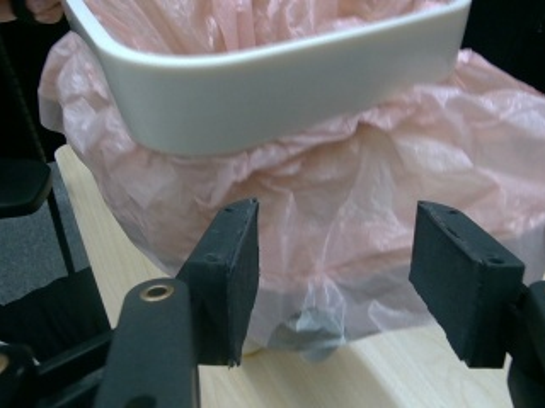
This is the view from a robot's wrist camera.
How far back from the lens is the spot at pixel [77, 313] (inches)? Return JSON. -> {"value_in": 19.0}
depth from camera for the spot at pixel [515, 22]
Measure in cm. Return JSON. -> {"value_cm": 141.7}
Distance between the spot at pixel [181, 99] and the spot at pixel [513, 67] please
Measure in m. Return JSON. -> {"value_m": 1.864}
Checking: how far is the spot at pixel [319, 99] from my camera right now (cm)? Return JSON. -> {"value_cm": 13.9}
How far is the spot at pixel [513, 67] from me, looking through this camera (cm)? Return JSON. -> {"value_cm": 152.5}
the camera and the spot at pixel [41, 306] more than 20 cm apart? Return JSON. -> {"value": true}
